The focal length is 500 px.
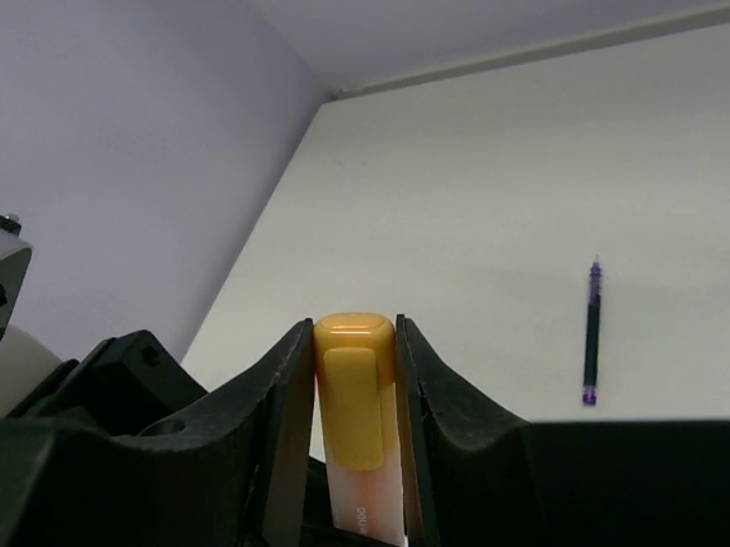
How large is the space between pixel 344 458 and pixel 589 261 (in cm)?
32.5

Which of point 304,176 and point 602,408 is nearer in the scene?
point 602,408

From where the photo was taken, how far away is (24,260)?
14.0 cm

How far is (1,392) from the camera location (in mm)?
150

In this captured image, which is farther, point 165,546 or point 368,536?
point 368,536

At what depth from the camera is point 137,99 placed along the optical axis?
25.84 inches

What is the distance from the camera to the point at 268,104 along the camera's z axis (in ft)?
2.597

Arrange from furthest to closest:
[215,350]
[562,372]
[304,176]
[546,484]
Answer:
[304,176]
[215,350]
[562,372]
[546,484]

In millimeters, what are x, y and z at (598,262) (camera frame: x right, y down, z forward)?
(187, -9, 397)

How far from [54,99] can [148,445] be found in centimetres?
68.4

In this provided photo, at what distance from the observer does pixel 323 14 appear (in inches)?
27.81

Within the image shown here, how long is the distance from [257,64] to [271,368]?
0.761 meters

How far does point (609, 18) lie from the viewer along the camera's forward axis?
52.6cm

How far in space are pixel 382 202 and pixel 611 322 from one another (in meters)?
0.313

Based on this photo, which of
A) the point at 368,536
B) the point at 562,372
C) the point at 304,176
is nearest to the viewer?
the point at 368,536

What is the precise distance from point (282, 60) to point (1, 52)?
14.95 inches

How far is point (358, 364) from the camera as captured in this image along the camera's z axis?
0.440 feet

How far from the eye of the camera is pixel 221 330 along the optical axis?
68.5 cm

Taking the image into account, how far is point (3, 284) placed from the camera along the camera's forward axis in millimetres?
135

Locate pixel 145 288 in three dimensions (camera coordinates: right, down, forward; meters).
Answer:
(-0.299, 0.020, 0.689)

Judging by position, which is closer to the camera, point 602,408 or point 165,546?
point 165,546

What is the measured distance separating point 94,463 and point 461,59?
2.350 feet

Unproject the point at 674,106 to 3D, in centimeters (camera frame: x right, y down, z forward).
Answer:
(26.8, -14.5, 42.4)
